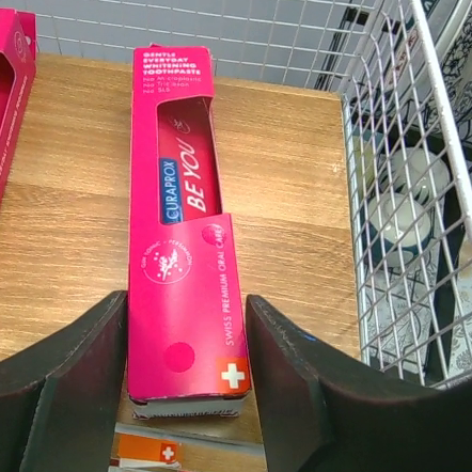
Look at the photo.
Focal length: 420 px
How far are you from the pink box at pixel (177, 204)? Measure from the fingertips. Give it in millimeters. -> 36 mm.
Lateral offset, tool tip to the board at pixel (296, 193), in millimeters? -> Right: 51 mm.
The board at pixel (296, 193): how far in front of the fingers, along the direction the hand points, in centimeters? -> 6.5 cm.
